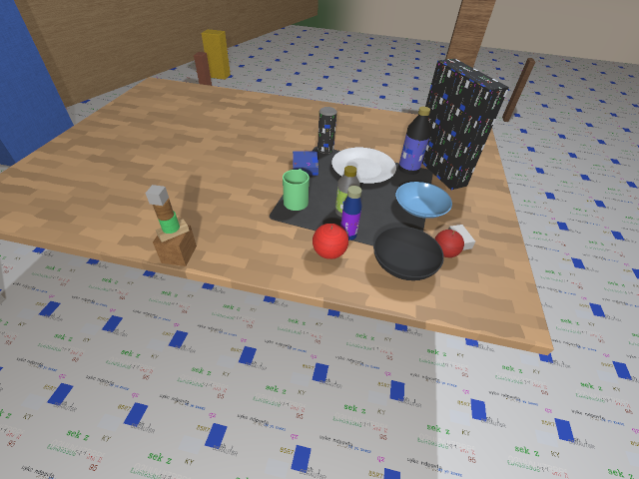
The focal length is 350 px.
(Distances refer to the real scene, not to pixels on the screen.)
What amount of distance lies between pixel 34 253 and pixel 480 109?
6.670ft

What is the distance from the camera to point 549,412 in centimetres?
129.8

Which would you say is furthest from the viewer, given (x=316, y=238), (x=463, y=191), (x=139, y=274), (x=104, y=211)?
(x=139, y=274)

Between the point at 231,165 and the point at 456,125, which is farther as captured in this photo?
the point at 231,165

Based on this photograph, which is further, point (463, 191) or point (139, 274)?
point (139, 274)

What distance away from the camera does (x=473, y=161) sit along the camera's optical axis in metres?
0.96

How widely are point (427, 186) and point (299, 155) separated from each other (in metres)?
0.39

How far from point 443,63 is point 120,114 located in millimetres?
1086

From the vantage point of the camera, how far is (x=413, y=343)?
1.47m

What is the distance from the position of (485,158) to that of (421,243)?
1.730ft

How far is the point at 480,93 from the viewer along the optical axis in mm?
834

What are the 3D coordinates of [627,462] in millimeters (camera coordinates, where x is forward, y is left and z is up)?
(1193, -1050, -761)

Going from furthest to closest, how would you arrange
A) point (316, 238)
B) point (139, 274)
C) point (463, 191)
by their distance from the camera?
1. point (139, 274)
2. point (463, 191)
3. point (316, 238)

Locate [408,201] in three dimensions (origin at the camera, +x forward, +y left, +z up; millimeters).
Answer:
(959, -245, 105)

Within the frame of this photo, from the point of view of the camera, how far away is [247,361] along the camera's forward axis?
1.38 m

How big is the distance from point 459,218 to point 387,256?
0.26m

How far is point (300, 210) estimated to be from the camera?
0.92 m

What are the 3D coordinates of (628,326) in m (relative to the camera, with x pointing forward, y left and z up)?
(1.581, -1.396, -0.395)

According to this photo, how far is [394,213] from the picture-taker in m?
0.93

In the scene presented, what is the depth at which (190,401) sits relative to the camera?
1.27 m

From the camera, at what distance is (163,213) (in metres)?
0.68

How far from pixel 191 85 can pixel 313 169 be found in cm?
80.0

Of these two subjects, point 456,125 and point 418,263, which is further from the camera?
point 456,125
